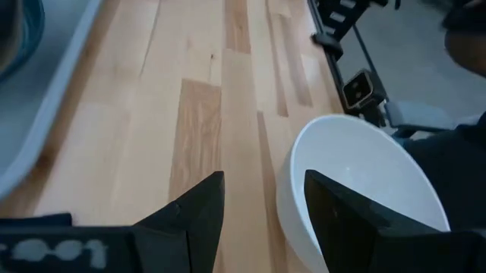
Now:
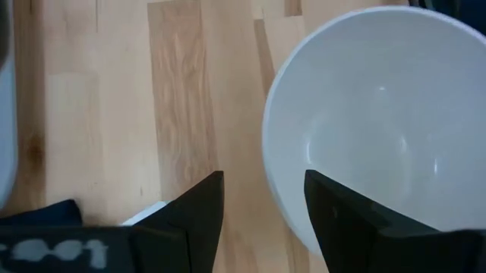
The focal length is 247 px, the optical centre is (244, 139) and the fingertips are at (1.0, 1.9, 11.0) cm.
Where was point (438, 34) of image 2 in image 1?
[380, 143]
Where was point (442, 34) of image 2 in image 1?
[382, 144]
